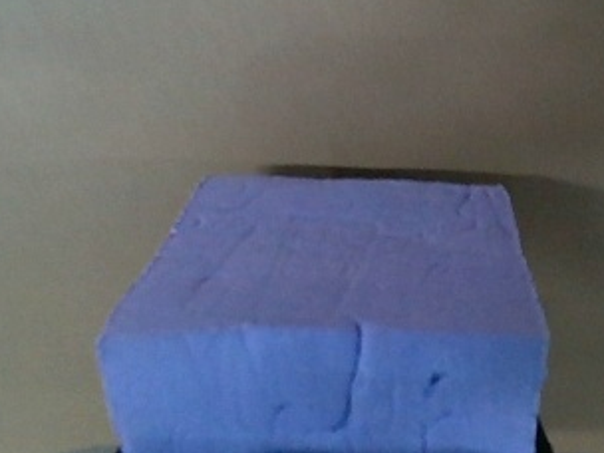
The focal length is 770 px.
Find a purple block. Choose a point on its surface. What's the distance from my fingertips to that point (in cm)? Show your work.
Where the fingertips would meet: at (349, 434), depth ≈ 16.4 cm
Purple block: at (322, 358), depth ≈ 10.2 cm
Forward = object depth - fingertip depth = 10.2 - 16.4 = -6.2 cm
Right of the fingertips ≈ 0.0 cm
Down from the fingertips ≈ -3.4 cm
Distance = √(forward² + right² + down²) = √((-6.2)² + 0.0² + (-3.4)²) = 7.1 cm
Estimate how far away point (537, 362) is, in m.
0.101
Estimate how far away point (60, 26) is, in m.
0.160
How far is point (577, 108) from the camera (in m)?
0.159
